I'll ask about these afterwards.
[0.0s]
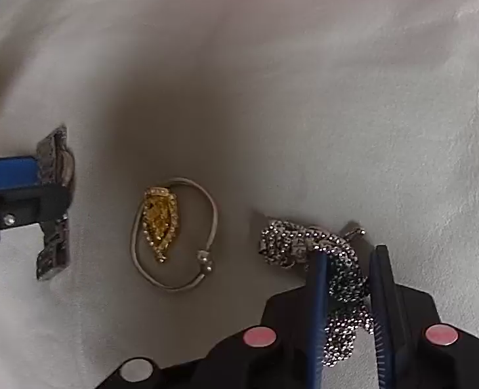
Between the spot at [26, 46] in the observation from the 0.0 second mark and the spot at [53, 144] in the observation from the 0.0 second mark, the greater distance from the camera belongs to the spot at [26, 46] in the observation from the 0.0 second mark.
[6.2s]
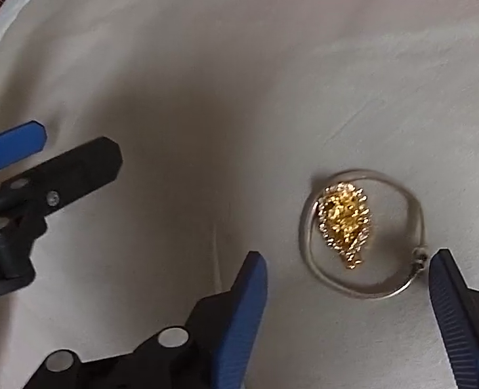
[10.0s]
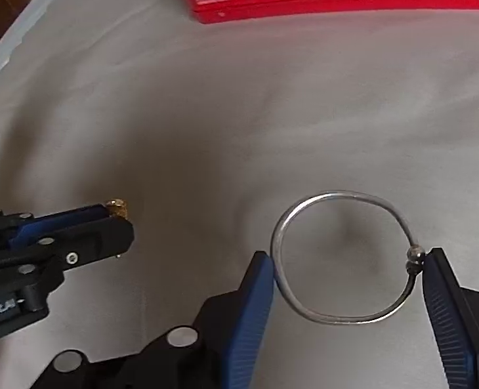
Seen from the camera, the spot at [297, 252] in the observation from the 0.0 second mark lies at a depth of 13.2 centimetres.
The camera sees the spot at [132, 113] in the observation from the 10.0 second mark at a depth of 27.9 centimetres.
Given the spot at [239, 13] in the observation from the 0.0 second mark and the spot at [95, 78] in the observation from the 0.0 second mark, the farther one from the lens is the spot at [95, 78] in the observation from the 0.0 second mark.
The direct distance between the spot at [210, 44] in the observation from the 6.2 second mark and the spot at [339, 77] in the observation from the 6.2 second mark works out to 8.8 centimetres.
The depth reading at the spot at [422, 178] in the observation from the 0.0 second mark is 12.5 centimetres.
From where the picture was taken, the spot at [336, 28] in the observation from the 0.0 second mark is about 16.7 centimetres away.
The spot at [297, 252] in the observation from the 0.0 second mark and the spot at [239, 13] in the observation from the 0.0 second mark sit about 13.7 centimetres from each other.
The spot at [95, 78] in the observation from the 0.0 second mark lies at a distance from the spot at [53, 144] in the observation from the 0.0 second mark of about 4.9 centimetres.
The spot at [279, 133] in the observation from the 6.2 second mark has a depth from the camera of 17.2 centimetres.
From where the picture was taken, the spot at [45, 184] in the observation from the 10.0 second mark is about 30.1 centimetres away.
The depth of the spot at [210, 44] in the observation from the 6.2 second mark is 22.0 centimetres.
